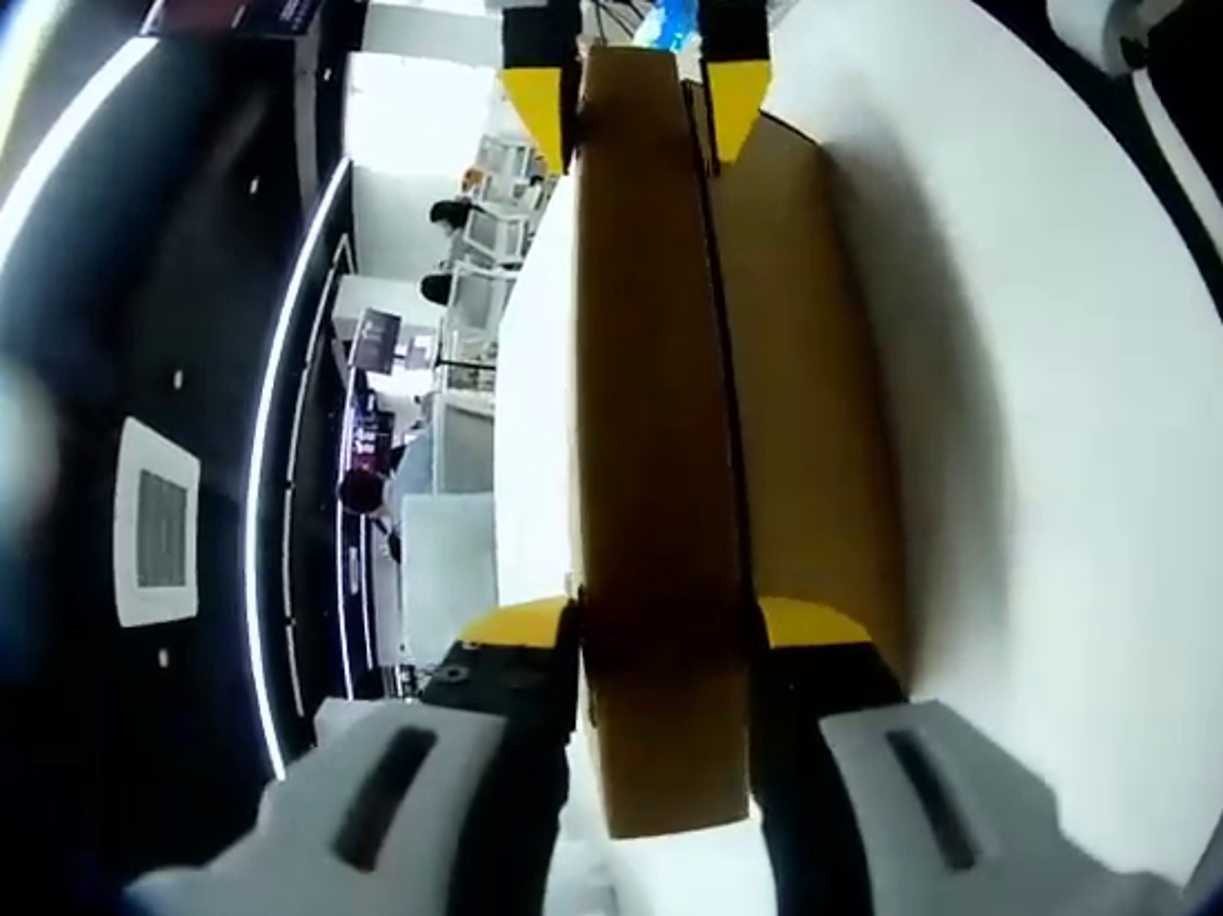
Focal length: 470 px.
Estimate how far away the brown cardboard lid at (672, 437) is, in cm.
12.5
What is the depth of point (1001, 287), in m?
0.141
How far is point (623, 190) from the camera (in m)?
0.144
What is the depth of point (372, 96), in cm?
359.3
